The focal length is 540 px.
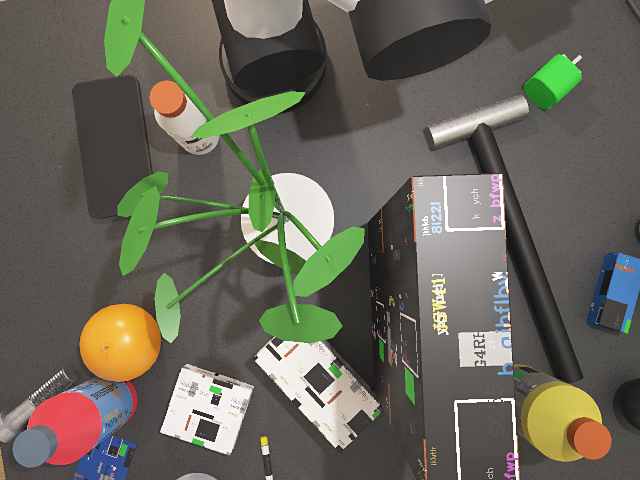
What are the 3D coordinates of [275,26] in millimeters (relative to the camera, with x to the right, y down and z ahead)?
(-37, -180, 456)

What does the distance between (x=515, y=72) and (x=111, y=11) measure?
1.617ft

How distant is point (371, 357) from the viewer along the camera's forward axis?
0.600 m

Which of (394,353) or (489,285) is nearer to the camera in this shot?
(489,285)

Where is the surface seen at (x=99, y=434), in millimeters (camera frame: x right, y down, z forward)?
(-202, 178, 497)

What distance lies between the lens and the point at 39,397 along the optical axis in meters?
0.573

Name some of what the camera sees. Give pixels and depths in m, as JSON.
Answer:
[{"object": "phone", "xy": [111, 140], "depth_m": 0.606}, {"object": "box", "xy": [321, 387], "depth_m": 0.536}]

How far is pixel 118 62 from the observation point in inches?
9.67

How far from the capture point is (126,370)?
0.536 metres

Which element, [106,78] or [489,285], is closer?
[489,285]

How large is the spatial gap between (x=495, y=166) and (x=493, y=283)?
1.005 feet

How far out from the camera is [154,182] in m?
0.458

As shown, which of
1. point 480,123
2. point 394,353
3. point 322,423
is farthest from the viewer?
point 480,123

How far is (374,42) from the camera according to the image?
0.352 metres

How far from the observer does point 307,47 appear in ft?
1.588

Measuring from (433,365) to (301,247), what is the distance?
0.239 metres

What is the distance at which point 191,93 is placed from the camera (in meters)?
0.269

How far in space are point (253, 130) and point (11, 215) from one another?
18.08 inches
